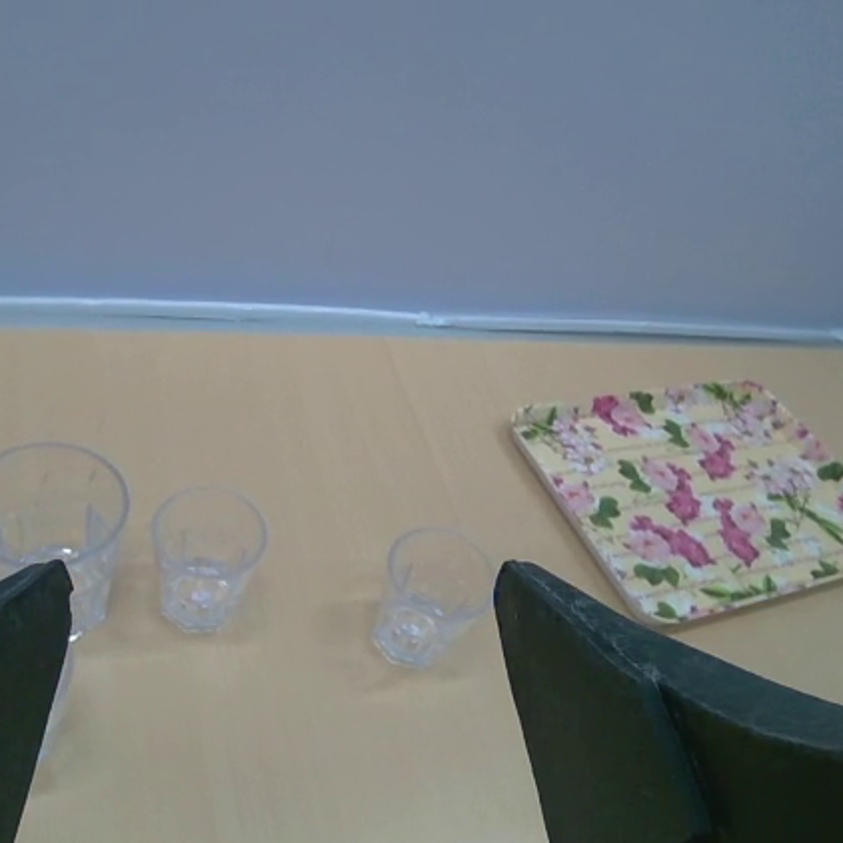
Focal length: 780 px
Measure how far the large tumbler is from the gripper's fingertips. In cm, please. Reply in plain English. 35.4 cm in a straight line.
